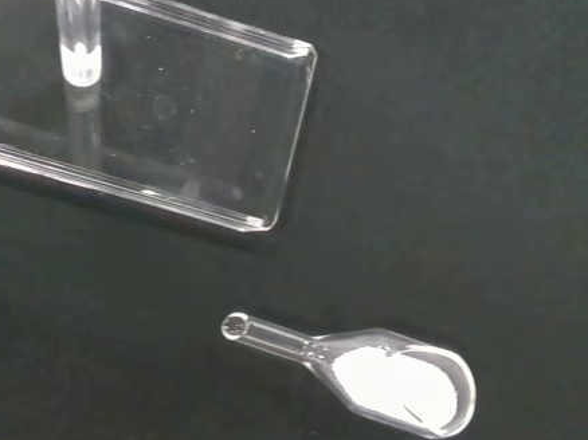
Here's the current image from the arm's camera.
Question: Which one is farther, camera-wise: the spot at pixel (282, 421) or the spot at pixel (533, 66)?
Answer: spot at pixel (533, 66)

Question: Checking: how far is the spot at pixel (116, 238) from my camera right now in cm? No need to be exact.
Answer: 34

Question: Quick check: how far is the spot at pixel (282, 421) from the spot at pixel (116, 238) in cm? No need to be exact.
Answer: 10

